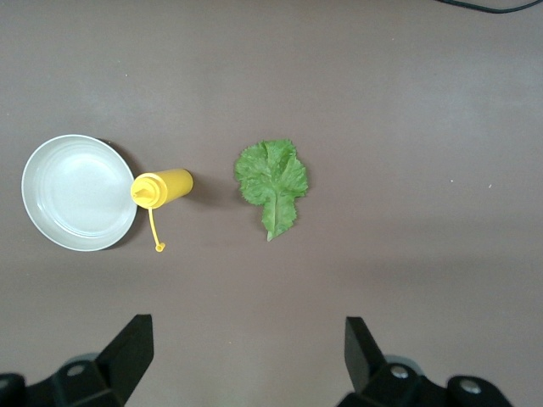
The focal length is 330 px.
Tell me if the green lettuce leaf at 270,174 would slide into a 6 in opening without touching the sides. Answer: Yes
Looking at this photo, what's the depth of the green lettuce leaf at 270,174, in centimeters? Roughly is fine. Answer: About 54 cm
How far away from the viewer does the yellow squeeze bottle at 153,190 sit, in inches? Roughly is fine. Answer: About 16 in
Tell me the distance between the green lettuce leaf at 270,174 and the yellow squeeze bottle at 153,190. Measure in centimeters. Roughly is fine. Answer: About 20 cm
